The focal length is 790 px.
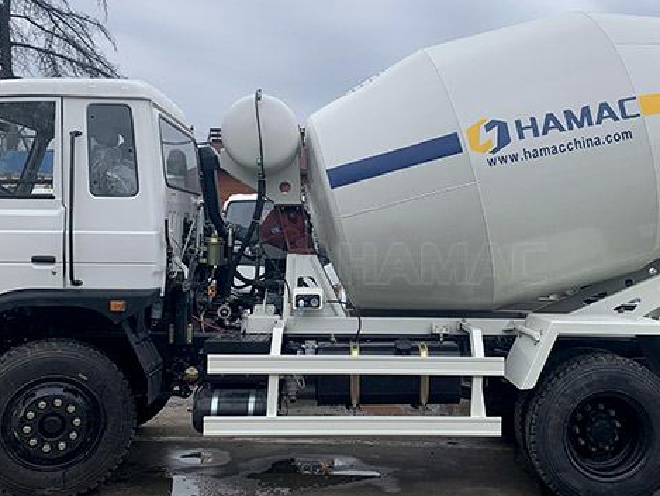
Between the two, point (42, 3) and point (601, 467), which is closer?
point (601, 467)

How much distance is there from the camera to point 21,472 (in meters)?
5.31

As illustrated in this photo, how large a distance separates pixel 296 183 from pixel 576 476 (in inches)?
110

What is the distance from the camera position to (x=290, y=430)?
5.17m

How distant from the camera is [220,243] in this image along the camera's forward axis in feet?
19.7

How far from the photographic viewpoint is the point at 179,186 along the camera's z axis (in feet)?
19.5

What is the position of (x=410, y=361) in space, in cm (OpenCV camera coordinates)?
(54, 75, 523)

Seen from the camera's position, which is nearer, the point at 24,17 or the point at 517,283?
the point at 517,283

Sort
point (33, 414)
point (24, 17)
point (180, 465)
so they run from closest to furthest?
point (33, 414) < point (180, 465) < point (24, 17)

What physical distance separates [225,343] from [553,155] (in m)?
2.55

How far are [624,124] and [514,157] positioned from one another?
0.80 metres

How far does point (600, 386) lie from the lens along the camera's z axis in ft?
16.8

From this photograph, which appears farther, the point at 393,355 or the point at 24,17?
the point at 24,17

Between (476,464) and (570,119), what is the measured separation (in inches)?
115

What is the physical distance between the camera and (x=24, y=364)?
17.3ft

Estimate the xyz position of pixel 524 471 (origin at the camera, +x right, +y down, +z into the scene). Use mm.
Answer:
(1528, 1753, 6130)

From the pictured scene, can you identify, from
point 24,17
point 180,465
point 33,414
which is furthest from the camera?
point 24,17

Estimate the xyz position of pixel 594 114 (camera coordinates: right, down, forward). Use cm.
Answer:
(179, -90, 518)

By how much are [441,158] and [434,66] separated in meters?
0.68

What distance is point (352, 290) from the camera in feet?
18.5

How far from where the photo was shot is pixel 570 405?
5109mm

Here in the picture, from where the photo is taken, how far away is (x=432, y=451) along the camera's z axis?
6.75m

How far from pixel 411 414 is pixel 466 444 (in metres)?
1.91
